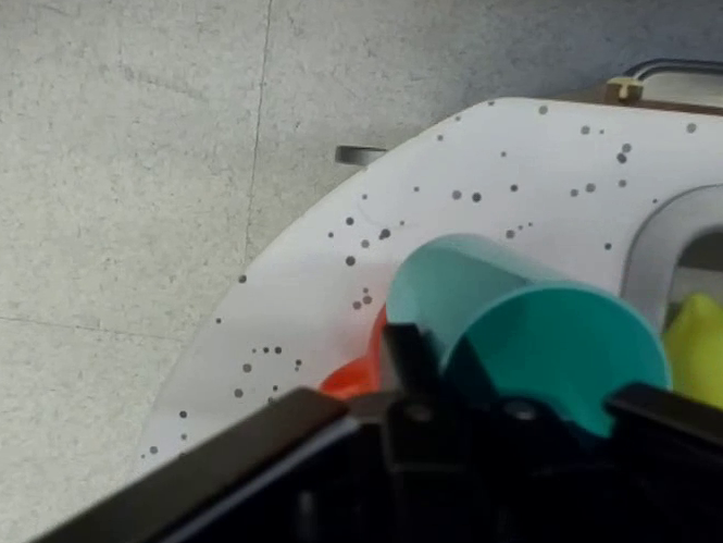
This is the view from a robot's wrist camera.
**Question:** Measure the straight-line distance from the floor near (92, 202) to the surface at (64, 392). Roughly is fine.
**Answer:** 0.21 m.

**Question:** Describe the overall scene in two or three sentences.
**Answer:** A teal cup lies on its side on a white, dark-speckled countertop with a curved edge, close to dark gripper parts at the bottom of the view. A red-orange object is partly hidden beside the cup, and something yellow-green sits at the right edge by a grey-rimmed opening. Beyond the counter is a pale, speckled tile floor.

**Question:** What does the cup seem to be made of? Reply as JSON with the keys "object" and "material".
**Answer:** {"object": "cup", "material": "plastic"}

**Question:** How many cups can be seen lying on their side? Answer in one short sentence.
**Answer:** There is one cup lying on its side.

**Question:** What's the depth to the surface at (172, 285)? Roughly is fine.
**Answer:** 0.83 m.

